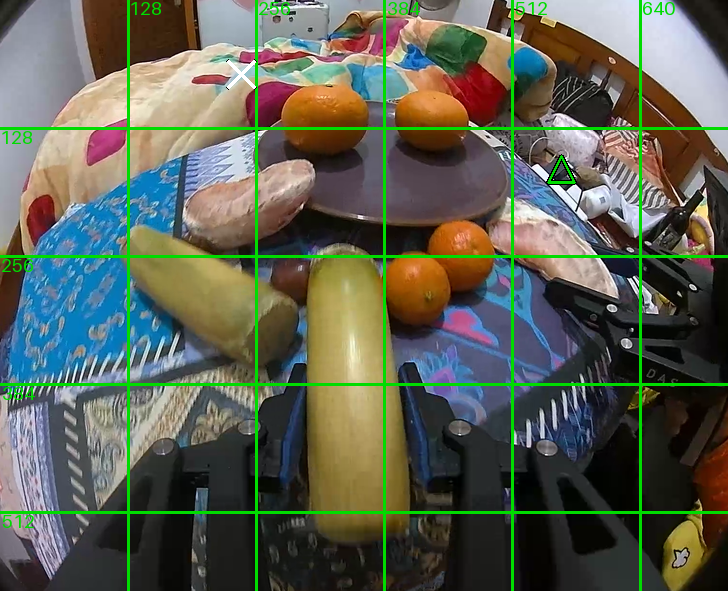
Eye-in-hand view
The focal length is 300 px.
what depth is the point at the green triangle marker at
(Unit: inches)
21.3 in.
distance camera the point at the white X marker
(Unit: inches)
13.9 in.
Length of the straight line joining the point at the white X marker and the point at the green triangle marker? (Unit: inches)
27.5 in.
